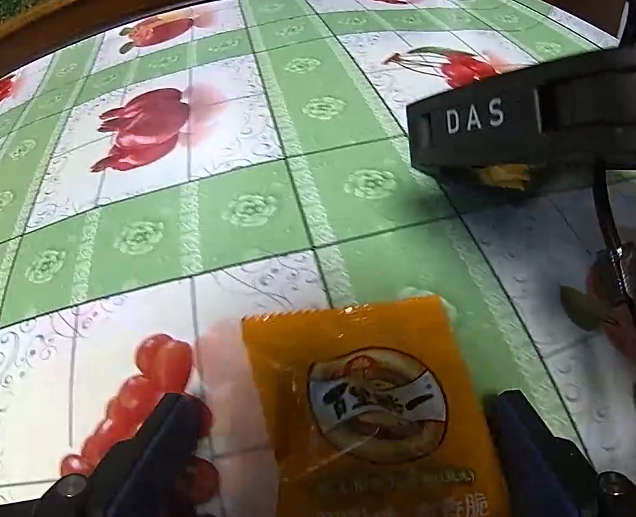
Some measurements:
[request] What depth would a depth sensor at the camera report for the flat snack packet seen at column 373, row 451? Report lengths in millimeters. Tell me briefly.
[reply] Roughly 99 mm from the viewpoint.
[request] How far is it from the point at column 471, row 97 over to the flat snack packet seen at column 373, row 451? Report lengths in millimeters. Tell me briefly.
[reply] I'd say 89 mm.
[request] Does the point at column 506, row 467 or the point at column 220, row 216 sit farther from the camera? Tell me briefly.
[reply] The point at column 220, row 216.
